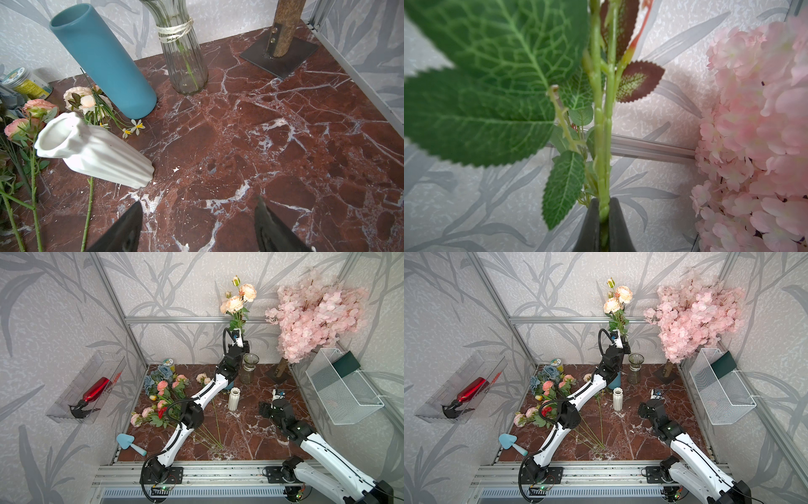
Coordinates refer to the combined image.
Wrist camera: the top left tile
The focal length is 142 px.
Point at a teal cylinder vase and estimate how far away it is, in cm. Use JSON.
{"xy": [103, 61], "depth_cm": 25.0}
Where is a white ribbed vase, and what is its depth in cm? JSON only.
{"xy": [93, 150], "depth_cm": 17.2}
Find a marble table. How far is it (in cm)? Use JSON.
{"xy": [273, 135], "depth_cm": 29.2}
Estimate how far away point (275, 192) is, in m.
0.245
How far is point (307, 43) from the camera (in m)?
0.389
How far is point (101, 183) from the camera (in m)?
0.318
